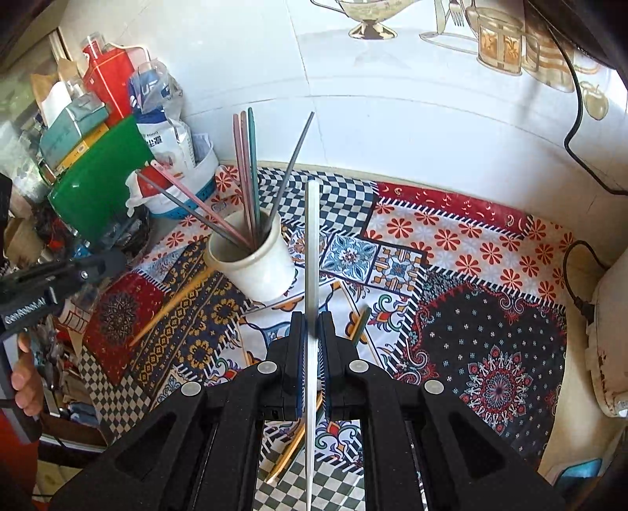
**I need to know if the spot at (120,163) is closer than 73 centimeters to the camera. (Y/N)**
Y

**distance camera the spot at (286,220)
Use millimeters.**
389 millimeters

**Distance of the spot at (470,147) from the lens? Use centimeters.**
22.9 centimeters

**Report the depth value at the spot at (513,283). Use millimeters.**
239 millimeters

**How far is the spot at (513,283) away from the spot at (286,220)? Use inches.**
14.1 inches

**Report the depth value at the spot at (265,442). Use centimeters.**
21.0 centimeters

